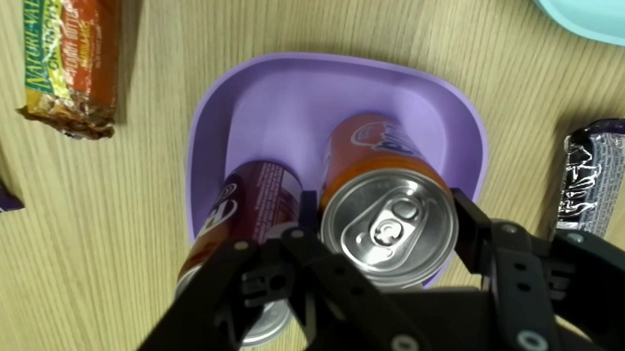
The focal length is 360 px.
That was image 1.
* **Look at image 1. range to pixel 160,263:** 29 centimetres
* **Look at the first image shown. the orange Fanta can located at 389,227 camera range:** 14 centimetres
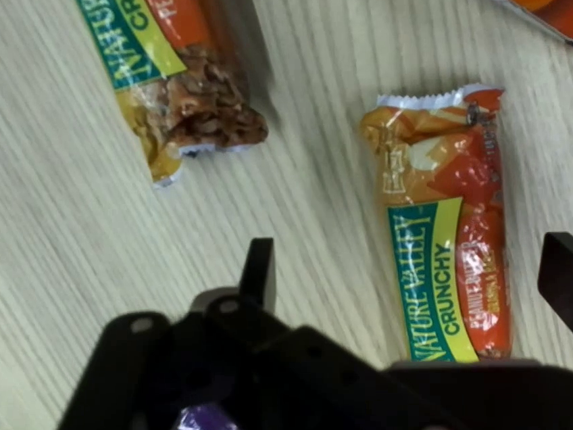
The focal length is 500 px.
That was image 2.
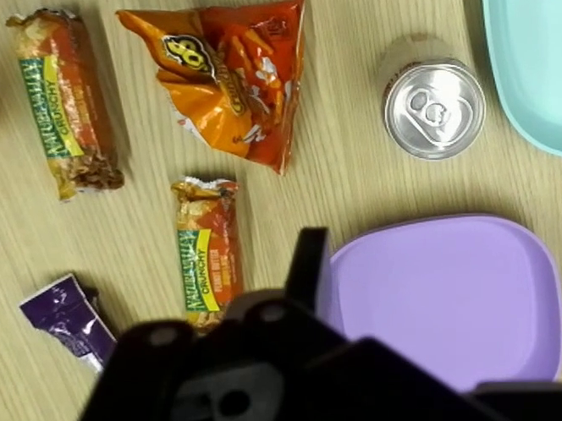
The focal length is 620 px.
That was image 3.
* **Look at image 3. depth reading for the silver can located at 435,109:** 32 centimetres
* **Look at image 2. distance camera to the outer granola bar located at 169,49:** 15 centimetres
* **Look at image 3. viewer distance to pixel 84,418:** 10 centimetres
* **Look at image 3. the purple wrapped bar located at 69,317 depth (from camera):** 49 centimetres
